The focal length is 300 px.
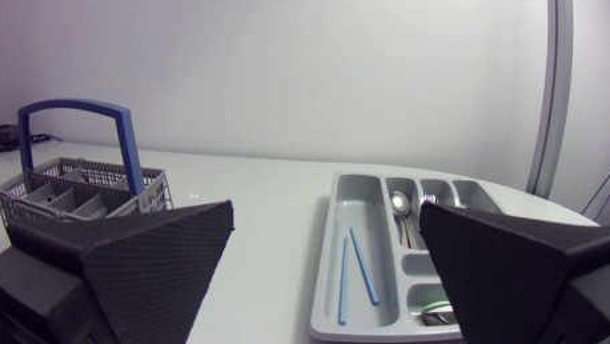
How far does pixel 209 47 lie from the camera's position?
73.0 centimetres

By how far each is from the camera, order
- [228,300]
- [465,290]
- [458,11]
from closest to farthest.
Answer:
[465,290] → [228,300] → [458,11]

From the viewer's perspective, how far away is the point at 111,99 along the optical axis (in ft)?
2.605

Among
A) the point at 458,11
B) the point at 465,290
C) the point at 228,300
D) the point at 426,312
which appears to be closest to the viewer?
the point at 465,290

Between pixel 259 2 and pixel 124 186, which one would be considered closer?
pixel 124 186

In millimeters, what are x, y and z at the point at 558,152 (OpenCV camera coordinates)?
(586, -23, 523)

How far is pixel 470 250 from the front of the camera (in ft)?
0.228

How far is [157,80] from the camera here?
0.768 meters

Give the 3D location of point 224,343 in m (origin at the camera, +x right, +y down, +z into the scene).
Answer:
(-0.081, 0.169, 0.256)

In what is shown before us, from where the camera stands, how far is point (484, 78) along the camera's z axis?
2.349 ft

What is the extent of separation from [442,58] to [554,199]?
0.690 metres

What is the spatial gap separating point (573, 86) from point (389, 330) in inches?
39.54

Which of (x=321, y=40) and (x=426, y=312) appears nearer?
(x=426, y=312)

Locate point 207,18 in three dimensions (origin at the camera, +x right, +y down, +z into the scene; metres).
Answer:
(-0.269, -0.398, 0.700)

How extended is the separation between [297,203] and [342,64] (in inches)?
15.19

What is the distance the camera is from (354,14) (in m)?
0.681

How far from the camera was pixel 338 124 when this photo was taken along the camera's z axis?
788mm

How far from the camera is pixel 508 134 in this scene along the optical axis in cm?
76.9

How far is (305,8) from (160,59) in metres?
0.429

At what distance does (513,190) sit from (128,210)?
0.749 m

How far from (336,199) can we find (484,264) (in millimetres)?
398

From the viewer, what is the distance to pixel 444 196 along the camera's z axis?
520 millimetres
